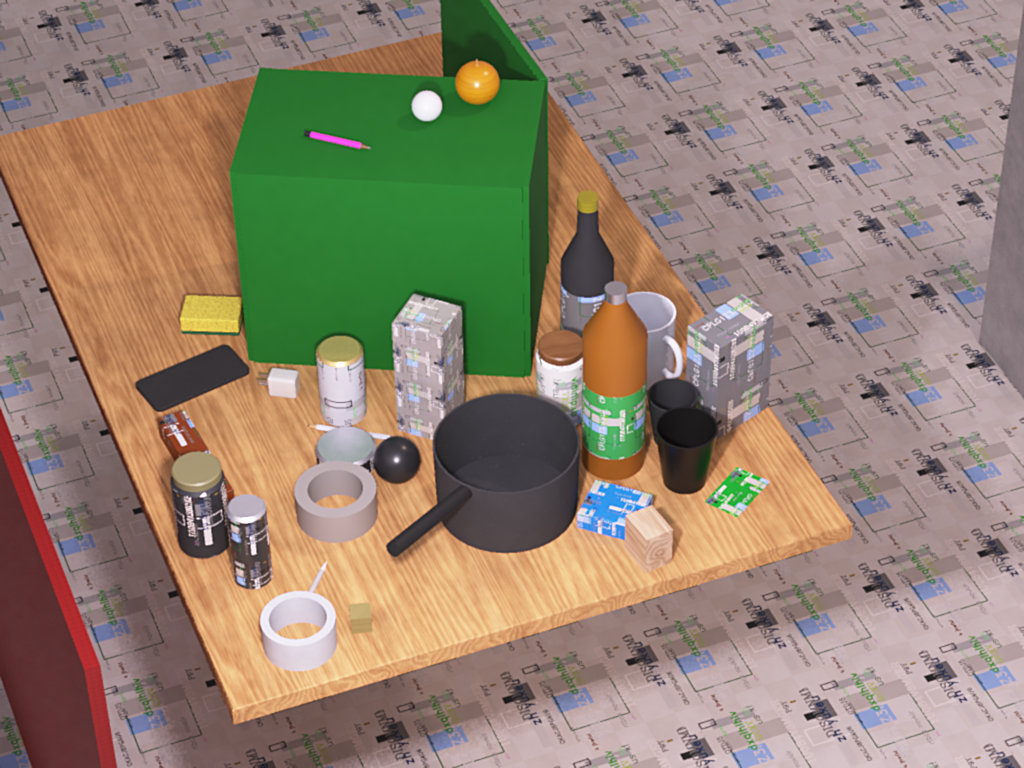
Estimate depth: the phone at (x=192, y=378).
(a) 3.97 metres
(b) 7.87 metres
a
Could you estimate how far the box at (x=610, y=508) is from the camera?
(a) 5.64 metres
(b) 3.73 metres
b
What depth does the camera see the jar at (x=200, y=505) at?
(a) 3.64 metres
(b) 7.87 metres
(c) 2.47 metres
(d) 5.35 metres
a
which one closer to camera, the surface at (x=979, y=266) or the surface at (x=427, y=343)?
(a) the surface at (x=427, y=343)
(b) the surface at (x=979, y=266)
a
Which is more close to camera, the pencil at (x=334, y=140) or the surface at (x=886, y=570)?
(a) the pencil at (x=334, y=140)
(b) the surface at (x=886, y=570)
a
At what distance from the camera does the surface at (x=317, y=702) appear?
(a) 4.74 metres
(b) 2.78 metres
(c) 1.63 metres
a
